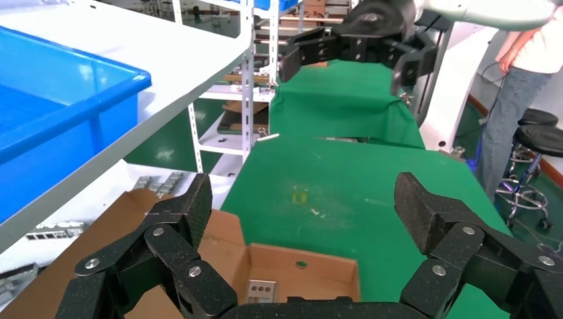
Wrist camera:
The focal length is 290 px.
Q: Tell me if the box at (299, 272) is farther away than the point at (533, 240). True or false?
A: false
